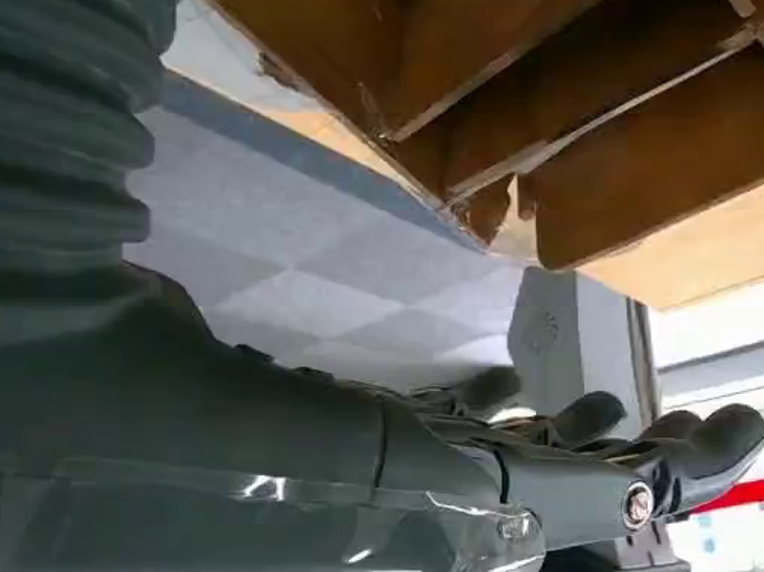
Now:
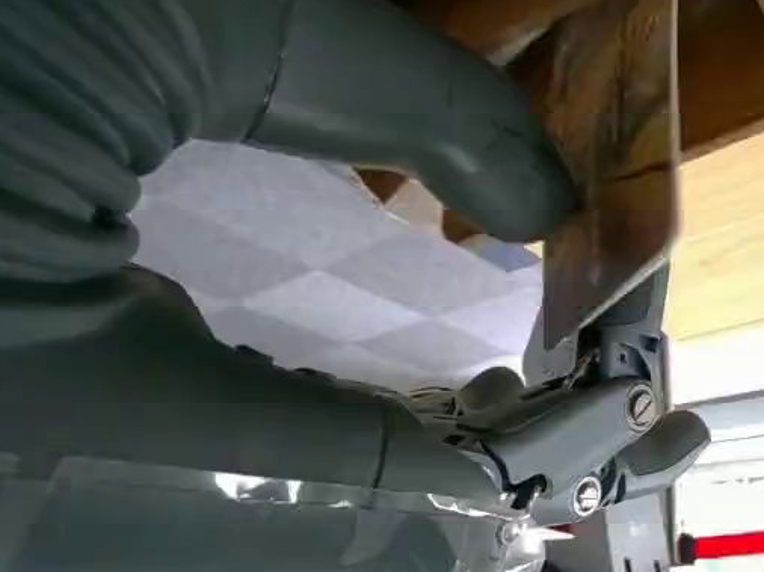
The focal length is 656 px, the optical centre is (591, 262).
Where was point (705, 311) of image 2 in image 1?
[690, 279]
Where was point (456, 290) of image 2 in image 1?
[434, 274]
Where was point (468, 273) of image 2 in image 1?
[445, 257]
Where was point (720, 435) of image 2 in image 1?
[704, 394]
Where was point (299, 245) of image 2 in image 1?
[272, 242]
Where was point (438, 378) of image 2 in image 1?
[422, 362]
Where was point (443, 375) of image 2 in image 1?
[426, 359]
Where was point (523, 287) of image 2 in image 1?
[500, 266]
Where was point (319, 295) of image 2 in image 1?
[295, 290]
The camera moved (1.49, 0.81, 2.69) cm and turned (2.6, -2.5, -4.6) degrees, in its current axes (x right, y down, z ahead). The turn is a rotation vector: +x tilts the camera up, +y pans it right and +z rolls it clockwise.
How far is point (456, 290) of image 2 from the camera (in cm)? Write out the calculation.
Same point in image 1: (434, 274)
Lens distortion: small
With the camera's turn undone = (434, 274) rotated by (-2.6, 2.5, 4.6) degrees = (462, 292)
Disparity in x = 462 - 456 = 6 px, too small to triangulate
Depth by eye ≈ 244.9 cm
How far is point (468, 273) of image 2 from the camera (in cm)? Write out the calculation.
Same point in image 1: (445, 257)
Lens distortion: small
With the camera's turn undone = (445, 257) rotated by (-2.6, 2.5, 4.6) degrees = (474, 276)
Disparity in x = 474 - 468 = 6 px, too small to triangulate
Depth by eye ≈ 232.5 cm
